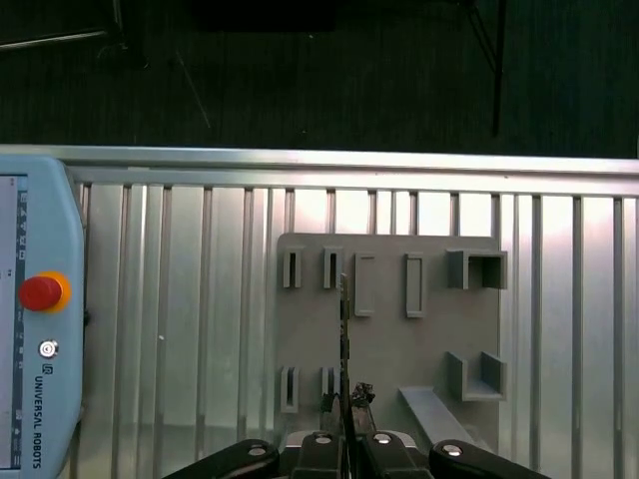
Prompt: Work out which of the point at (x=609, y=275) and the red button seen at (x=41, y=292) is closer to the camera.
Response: the red button seen at (x=41, y=292)

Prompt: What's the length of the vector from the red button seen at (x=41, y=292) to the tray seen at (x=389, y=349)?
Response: 30.4 centimeters

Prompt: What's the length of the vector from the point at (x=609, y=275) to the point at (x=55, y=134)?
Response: 137.5 centimeters

